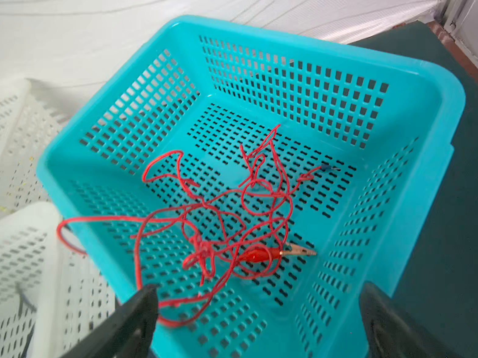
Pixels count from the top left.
Operator: how much sideways and how much vertical for the gripper to target the teal basket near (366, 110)
(Unit: inches)
Robot: Correction is 4.6 in right and 2.0 in up.
Operator: Distance from the jaw tips to the teal basket along the approach axis in inches?
Robot: About 6.6 in along the axis.
